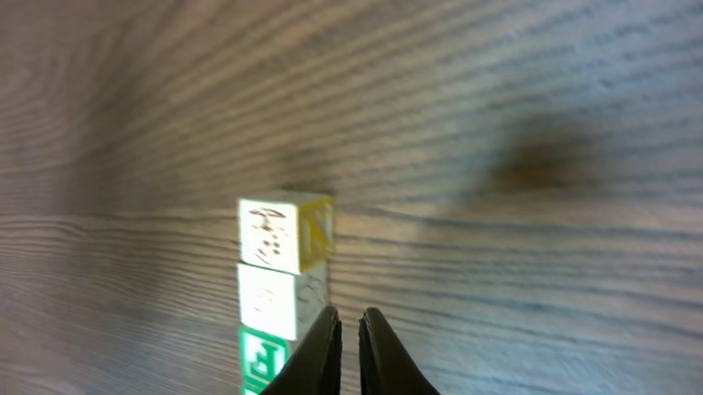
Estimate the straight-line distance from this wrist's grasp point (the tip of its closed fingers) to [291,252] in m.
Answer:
0.057

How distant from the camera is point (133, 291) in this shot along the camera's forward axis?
0.848ft

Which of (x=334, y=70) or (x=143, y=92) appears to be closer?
(x=334, y=70)

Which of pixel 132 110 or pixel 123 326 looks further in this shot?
pixel 123 326

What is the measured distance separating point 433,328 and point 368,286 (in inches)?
1.32

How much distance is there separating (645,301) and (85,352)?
1.294ft

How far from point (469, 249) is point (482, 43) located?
0.257ft

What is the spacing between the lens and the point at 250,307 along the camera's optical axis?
0.529ft

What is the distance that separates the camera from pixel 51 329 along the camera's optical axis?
335 millimetres

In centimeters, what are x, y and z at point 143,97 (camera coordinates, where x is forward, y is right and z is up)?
(22.3, -12.9, 6.2)

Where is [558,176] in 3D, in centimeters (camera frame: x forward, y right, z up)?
(12.4, 7.4, 0.7)

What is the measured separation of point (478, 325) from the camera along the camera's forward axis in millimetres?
145

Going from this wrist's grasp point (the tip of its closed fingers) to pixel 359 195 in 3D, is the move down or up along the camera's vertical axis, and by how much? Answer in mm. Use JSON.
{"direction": "up", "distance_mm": 35}

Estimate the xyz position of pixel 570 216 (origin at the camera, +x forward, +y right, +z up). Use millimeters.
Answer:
(124, 78, -7)

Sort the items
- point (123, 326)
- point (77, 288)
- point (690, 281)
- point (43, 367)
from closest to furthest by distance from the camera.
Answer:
point (690, 281) < point (123, 326) < point (77, 288) < point (43, 367)

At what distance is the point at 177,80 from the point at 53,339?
30.1cm

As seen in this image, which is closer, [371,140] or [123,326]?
[371,140]

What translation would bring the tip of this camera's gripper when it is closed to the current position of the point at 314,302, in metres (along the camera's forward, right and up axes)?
(0.071, -0.016, -0.015)

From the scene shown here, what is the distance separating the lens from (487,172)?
135mm

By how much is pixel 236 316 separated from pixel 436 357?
0.390ft

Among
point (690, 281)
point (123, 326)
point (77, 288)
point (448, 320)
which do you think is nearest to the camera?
point (690, 281)

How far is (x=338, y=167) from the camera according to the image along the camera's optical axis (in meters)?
0.164

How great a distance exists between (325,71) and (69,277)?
296mm

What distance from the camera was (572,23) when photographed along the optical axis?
4.56 inches

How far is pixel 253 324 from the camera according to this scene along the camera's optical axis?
0.532ft

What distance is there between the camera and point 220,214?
8.07 inches

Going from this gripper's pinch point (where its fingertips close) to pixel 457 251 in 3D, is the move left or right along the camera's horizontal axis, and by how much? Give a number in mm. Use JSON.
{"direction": "right", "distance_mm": 44}
